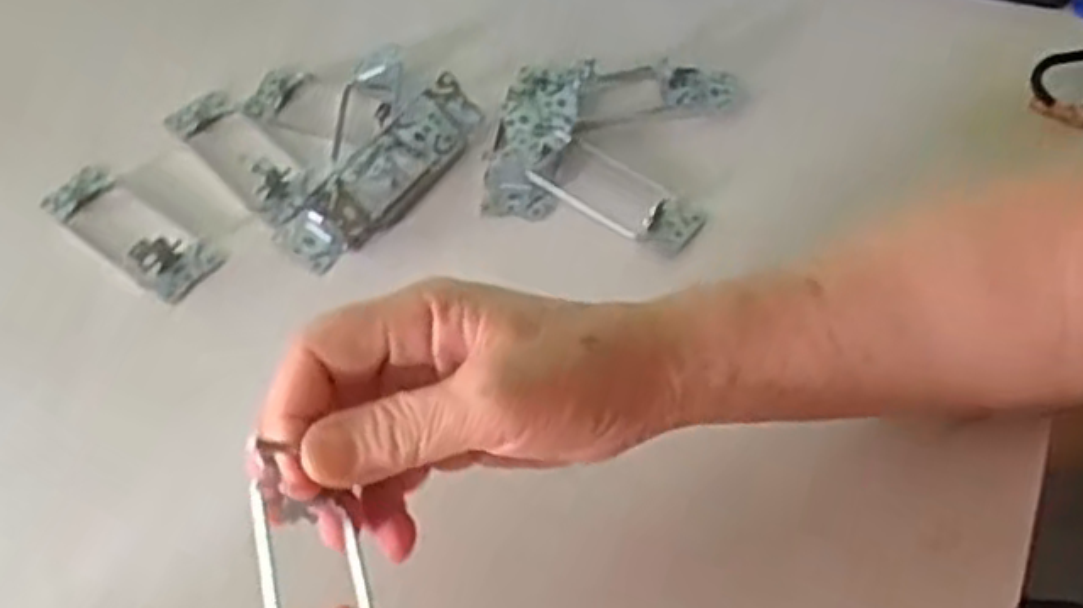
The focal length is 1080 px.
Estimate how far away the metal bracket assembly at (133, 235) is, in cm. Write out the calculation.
Opposite edges: (64, 183), (201, 284)
Real size ≈ 8.4 cm
Size in pixels = √((201 − 64)² + (284 − 183)²) = 170 px
Depth = focal length × real size / size in pixels = 1080 × 8.4 / 170 = 53.4 cm
